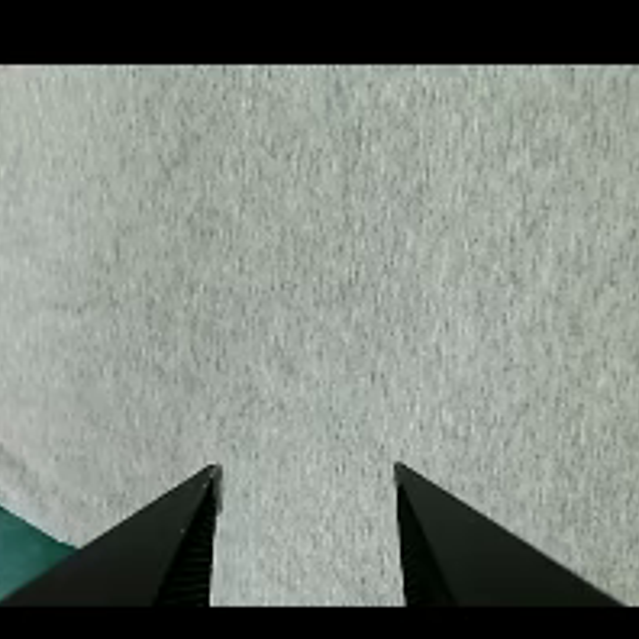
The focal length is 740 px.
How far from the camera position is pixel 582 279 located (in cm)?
27.3

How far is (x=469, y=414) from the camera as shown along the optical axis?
11.70 inches

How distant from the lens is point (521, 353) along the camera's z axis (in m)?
0.285

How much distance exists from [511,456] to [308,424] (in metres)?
0.089

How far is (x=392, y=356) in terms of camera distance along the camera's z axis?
0.309 metres

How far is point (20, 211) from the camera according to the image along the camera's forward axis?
392 millimetres

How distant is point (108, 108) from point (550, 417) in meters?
0.245

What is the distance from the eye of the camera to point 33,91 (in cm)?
37.6

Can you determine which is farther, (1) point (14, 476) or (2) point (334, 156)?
(1) point (14, 476)

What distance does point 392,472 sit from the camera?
0.315 metres

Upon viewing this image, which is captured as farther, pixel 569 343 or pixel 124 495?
pixel 124 495

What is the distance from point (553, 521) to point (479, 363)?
6.7 cm

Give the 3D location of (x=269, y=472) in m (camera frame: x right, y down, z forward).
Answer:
(-0.023, 0.072, 0.343)

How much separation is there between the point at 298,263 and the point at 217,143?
0.065 meters

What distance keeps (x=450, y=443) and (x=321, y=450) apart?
0.194 ft

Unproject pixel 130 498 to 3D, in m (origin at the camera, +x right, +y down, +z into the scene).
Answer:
(-0.101, 0.096, 0.384)

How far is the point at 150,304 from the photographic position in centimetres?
36.1

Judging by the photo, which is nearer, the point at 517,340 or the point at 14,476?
the point at 517,340

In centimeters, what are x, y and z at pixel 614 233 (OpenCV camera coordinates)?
(10.1, -2.9, 26.7)

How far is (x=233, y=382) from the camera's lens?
1.132 ft

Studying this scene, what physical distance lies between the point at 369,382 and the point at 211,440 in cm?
9.0
